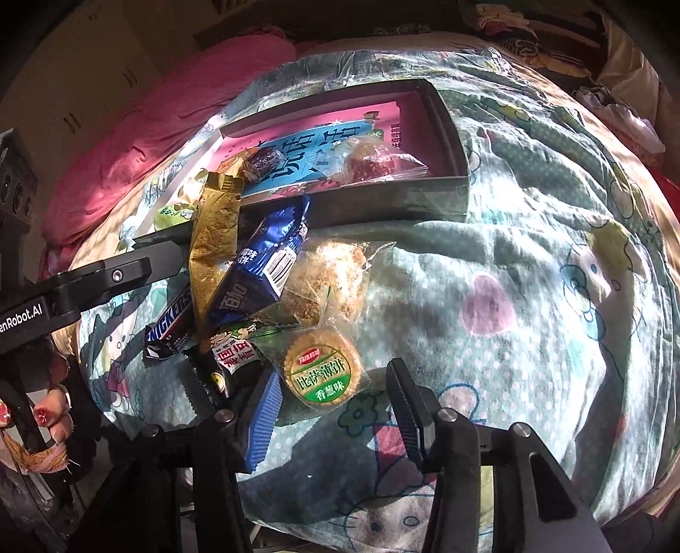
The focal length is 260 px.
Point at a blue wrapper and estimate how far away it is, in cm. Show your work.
Location: (261, 271)
Edges: (240, 250), (287, 278)
Span in pixels = √((287 - 240)² + (278 - 250)²) = 55 px
Actual span ≈ 2.6 cm
Distance from the camera = focal length · actual span / span in pixels = 260 · 2.6 / 55 = 12.3 cm
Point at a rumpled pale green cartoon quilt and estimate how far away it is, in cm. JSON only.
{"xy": [510, 276], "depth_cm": 11.8}
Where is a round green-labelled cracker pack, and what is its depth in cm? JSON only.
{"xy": [322, 368], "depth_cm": 10.6}
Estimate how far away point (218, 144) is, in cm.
31.3
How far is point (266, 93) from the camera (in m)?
0.48
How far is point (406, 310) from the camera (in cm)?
13.2
